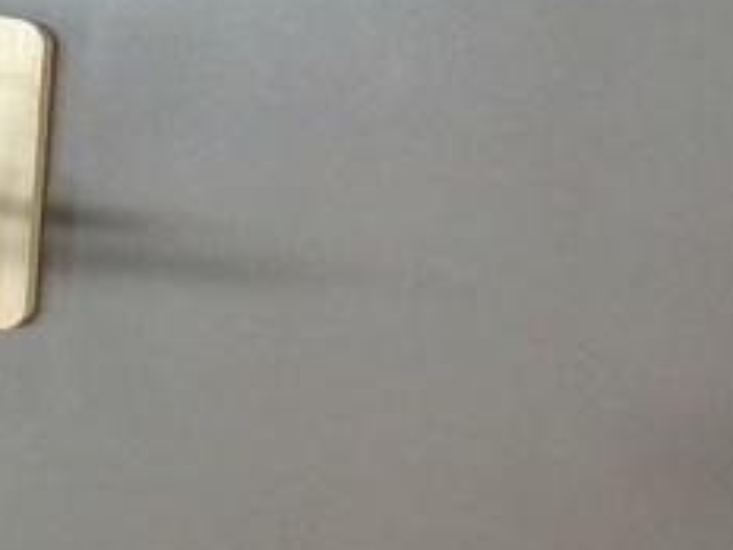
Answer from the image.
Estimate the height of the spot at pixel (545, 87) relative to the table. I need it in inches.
About 0.0 in
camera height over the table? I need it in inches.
About 24.5 in
